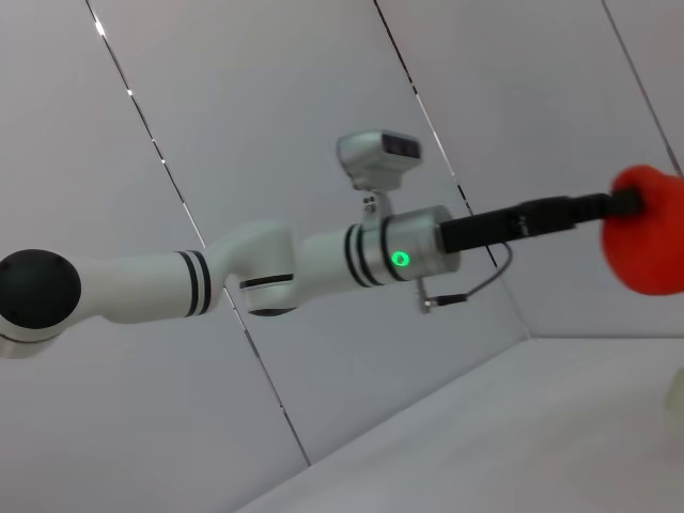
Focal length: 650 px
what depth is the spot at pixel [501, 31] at It's 80.5 cm away.
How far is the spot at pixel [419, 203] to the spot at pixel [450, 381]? 28.5 cm or so.
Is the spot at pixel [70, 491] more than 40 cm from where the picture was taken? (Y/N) Y
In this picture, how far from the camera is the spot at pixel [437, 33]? Its depth is about 91.7 cm.
